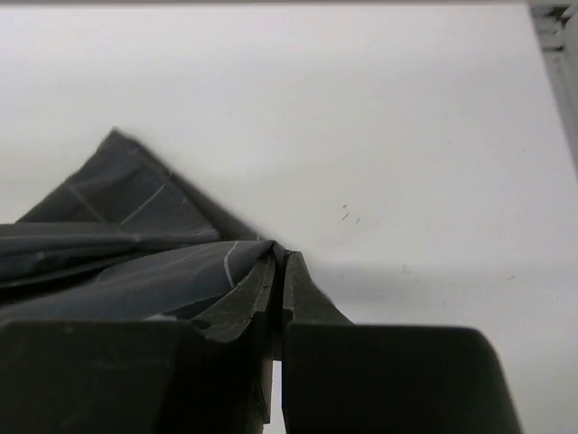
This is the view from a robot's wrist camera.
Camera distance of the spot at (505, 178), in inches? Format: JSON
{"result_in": 16.8}
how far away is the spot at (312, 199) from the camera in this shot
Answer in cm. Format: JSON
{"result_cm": 40.0}
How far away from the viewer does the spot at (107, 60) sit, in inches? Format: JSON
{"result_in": 16.7}
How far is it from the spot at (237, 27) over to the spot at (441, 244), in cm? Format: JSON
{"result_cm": 36.6}
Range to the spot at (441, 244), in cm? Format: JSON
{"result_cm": 39.8}
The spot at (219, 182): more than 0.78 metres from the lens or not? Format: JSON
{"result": false}
